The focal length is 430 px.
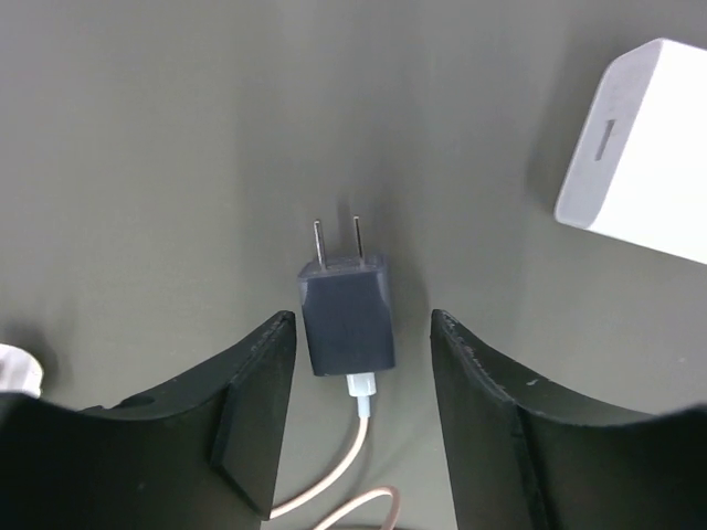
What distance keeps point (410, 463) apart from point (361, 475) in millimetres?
20

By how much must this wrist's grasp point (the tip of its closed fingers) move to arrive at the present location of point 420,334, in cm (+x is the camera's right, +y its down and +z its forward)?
(2.2, 0.6, 1.0)

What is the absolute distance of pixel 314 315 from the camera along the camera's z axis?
133 mm

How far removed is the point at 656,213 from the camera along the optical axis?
0.117 m

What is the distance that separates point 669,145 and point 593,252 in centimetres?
4.6

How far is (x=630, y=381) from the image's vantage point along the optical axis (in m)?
0.159

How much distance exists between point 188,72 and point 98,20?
3.4cm

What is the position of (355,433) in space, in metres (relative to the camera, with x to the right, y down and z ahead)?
(-0.002, 0.066, 0.169)

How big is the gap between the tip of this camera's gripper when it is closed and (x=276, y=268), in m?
0.036

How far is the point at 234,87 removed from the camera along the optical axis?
0.475 ft

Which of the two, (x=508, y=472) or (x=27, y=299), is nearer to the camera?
(x=508, y=472)

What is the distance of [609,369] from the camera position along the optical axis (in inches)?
6.24

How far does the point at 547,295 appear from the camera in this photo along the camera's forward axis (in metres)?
0.154

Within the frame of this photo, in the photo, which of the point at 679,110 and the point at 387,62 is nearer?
the point at 679,110

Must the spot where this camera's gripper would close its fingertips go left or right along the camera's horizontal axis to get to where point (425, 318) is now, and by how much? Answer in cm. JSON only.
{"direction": "right", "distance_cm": 2.3}

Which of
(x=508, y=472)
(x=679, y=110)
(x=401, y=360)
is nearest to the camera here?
(x=508, y=472)

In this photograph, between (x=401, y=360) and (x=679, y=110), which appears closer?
(x=679, y=110)

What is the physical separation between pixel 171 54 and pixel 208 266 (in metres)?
0.073

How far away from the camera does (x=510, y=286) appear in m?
0.154

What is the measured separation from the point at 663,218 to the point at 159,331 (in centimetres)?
17.1

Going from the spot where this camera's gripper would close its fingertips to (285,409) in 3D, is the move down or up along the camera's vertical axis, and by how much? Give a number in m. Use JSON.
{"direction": "down", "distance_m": 0.024}

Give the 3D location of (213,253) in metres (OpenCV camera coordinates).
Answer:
(-0.053, -0.004, 0.157)

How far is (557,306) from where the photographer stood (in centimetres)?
15.5

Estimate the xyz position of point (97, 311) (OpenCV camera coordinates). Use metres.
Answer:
(-0.100, 0.018, 0.163)

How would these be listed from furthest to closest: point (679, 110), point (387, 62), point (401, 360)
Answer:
point (401, 360), point (387, 62), point (679, 110)

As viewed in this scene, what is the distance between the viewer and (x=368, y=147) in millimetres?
147
